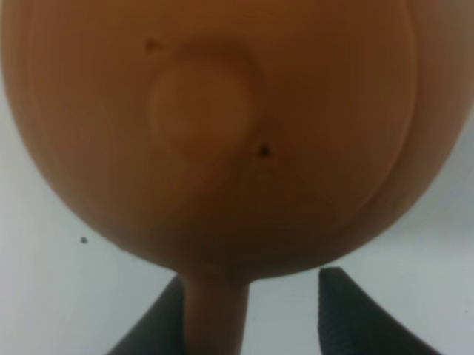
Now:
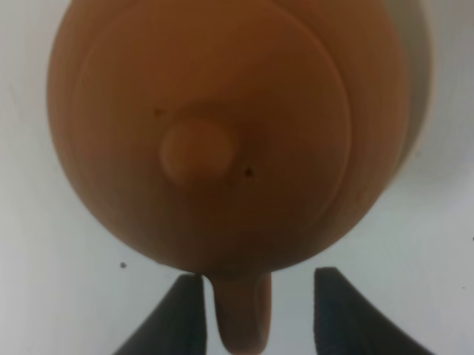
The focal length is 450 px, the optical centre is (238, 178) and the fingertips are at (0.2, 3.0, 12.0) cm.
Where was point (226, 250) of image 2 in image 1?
[218, 247]
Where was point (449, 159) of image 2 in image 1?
out of view
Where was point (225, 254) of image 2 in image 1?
[216, 251]
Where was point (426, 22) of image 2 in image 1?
out of view
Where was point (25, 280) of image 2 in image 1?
out of view
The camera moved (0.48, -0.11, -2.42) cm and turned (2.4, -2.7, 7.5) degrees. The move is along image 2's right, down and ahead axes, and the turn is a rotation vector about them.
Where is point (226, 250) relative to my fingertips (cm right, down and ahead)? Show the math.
Match in image 1: (218, 247)
Lens distortion: small
With the camera's turn undone = (218, 247) rotated by (-2.4, 2.7, -7.5) degrees = (250, 267)
Shift in x = 250 − 226 = 24 px
Pixels from centre = 250 − 238 = 12 px
Depth = (focal length × move right − pixels from centre × move ahead) / shift = (450 × 0.48 − 12 × (-2.42)) / 24 = (216 − (-29.04)) / 24 = 245.04 / 24 = 10.2 cm
Right of the camera = (x − centre x) × depth / focal length = (226 − 238) × 10.2 / 450 = -0.3 cm
Down from the camera = (y − centre y) × depth / focal length = (250 − 178) × 10.2 / 450 = 1.6 cm
Offset = (right, down, depth) − fingertips = (-0.3, 1.6, 10.2) − (0.2, 3.0, 12.0) = (-0.5, -1.4, -1.8) cm
Would the fingertips close on that exact spot? no
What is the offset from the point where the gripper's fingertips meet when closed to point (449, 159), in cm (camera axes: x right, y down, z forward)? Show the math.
Match in image 1: out of view, so can't triangulate
Depth ≈ 14.7 cm
Right of the camera = (x − centre x) × depth / focal length = (449 − 238) × 14.7 / 450 = 6.9 cm
Down from the camera = (y − centre y) × depth / focal length = (159 − 178) × 14.7 / 450 = -0.6 cm
Offset = (right, down, depth) − fingertips = (6.9, -0.6, 14.7) − (0.2, 3.0, 12.0) = (6.7, -3.6, 2.7) cm
Would the fingertips close on that exact spot? no
